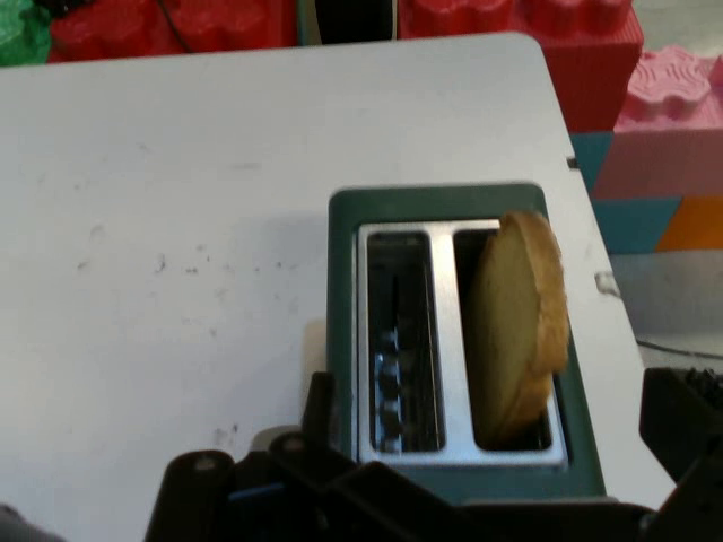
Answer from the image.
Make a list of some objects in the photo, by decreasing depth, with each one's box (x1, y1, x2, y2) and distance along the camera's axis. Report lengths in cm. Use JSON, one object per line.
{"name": "blue toy block", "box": [592, 198, 681, 254], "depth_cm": 119.2}
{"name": "blue toy block", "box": [570, 132, 613, 193], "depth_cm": 102.9}
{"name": "pink toy block", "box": [593, 46, 723, 199], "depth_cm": 101.2}
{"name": "red toy block", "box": [398, 0, 643, 132], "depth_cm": 88.1}
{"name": "red toy block", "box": [49, 0, 183, 62], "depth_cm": 81.1}
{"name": "green toaster", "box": [326, 182, 606, 505], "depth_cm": 41.0}
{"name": "bread slice", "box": [463, 212, 569, 449], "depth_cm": 32.6}

